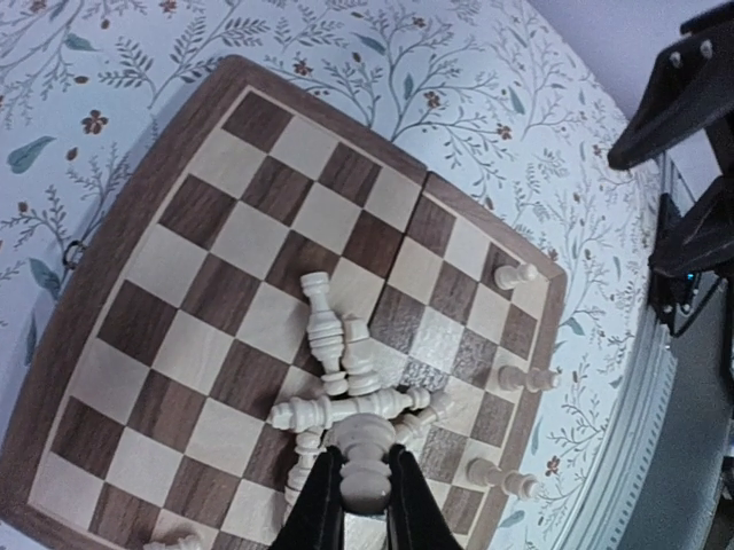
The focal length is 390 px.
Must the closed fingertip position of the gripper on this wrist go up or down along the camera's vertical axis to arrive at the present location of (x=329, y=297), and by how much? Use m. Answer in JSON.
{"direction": "up", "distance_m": 0.038}

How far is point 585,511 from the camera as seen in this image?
0.921 ft

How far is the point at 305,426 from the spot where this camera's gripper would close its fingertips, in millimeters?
79

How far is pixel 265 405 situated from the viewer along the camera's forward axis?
173 millimetres

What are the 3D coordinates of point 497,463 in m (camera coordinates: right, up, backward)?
(0.085, -0.124, -0.220)

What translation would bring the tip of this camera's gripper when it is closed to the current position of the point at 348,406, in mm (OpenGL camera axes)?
(-8, -12, -81)

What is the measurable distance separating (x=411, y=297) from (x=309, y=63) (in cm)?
17.6

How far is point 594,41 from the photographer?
427 millimetres

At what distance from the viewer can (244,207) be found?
18.7 cm

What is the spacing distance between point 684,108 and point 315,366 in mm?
189

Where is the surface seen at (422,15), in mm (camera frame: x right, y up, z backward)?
(54, 235, -307)

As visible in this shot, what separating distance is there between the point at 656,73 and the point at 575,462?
0.31 metres

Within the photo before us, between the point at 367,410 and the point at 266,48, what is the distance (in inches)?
9.36

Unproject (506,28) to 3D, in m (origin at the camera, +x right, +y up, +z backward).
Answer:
(0.159, 0.271, -0.362)

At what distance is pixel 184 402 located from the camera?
0.16 meters

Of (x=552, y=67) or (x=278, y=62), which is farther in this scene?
(x=552, y=67)

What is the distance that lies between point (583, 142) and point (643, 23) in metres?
0.25

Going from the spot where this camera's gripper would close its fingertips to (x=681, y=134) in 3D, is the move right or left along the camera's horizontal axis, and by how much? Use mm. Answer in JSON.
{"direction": "right", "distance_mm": 104}

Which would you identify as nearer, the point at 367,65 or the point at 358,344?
the point at 358,344

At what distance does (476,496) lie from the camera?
20.9 centimetres

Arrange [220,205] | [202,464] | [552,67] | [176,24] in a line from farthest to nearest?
[552,67] > [176,24] > [220,205] > [202,464]

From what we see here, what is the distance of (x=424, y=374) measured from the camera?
0.21 m

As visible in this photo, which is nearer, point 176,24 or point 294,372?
point 294,372

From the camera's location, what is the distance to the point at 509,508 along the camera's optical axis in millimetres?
247

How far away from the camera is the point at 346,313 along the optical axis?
0.20 meters

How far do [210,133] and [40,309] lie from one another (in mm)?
131

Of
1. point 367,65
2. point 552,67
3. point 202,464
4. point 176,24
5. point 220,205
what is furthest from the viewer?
point 552,67
